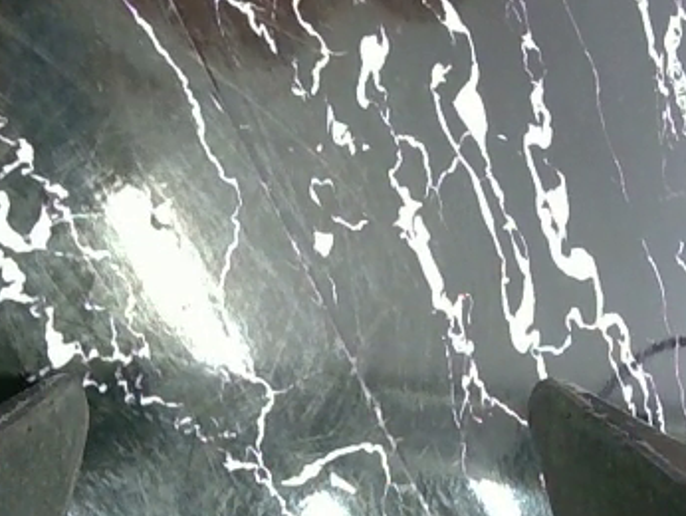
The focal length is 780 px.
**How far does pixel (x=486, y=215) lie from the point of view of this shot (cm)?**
Around 26 cm.

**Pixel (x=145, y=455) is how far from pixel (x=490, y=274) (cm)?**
Best guess: 14 cm.

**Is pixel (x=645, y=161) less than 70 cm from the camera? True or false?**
true

